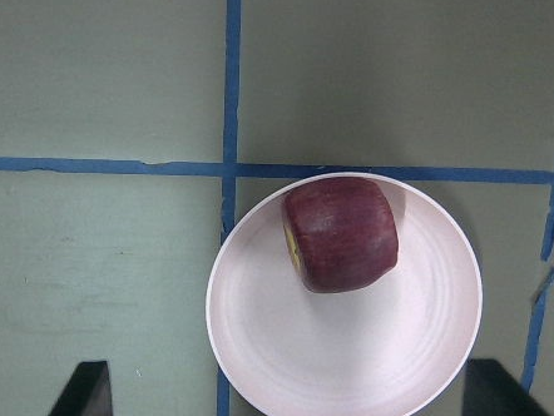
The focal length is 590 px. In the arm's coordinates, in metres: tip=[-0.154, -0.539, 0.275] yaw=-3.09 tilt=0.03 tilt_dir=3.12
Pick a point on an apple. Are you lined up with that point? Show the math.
Apple: at (340, 229)
Going straight down, the gripper lands at: (258, 215)
Error right in the picture ≈ 0.048 m
Error up in the picture ≈ 0.000 m
Picture right, in the arm's axes = (cos(yaw), sin(yaw)) = (cos(-3.09), sin(-3.09)) = (-0.999, -0.052)
Picture up, in the arm's axes = (-sin(yaw), cos(yaw)) = (0.052, -0.999)
Move = error right · picture right + error up · picture up = 0.048 · (-0.999, -0.052) + 0.000 · (0.052, -0.999) = (-0.048, -0.002) m
New position = tip + move = (-0.154, -0.539) + (-0.048, -0.002) = (-0.202, -0.541) m
Distance to move = √((-0.048)² + (-0.002)²) = 0.048 m
Lined up (within 0.02 m)? 0.048 ≥ 0.02, so no
